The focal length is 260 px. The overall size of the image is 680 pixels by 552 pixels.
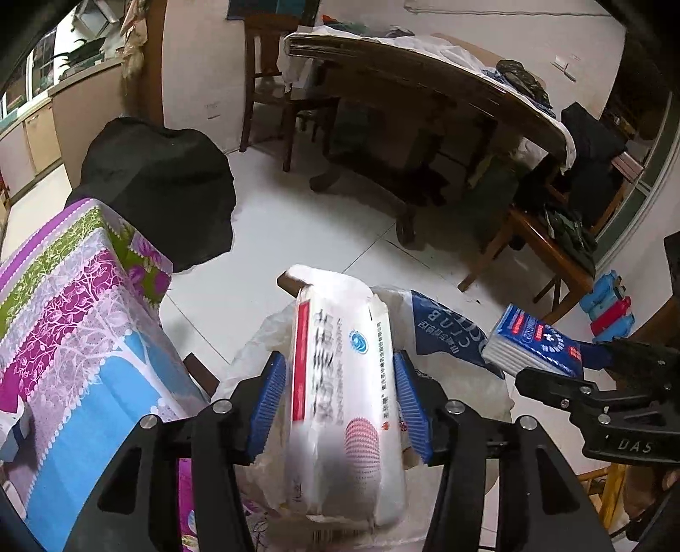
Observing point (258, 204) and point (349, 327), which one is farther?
point (258, 204)

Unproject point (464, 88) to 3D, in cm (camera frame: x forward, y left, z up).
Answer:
(38.3, -26.7, 42.7)

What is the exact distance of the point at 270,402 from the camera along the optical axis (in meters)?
0.088

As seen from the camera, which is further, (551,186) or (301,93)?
(301,93)

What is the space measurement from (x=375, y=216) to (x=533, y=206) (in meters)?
0.708

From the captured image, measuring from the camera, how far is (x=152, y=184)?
2.333 feet

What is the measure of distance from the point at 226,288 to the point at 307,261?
0.305 meters

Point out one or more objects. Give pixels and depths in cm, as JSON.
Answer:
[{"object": "blurred white medicine box", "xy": [344, 391], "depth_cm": 9.9}]

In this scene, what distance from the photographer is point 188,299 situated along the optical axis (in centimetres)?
73.8

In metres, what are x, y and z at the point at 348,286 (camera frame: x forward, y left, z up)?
(0.148, -0.006, 0.002)

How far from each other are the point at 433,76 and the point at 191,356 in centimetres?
77.4

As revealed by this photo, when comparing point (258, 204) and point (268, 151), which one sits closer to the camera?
point (258, 204)

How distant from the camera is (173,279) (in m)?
0.769

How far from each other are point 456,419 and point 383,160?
1239mm

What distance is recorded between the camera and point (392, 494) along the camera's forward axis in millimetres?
73

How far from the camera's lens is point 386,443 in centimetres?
8.9

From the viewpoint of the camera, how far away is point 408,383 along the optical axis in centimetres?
9.1

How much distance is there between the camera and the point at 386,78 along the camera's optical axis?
1.831ft
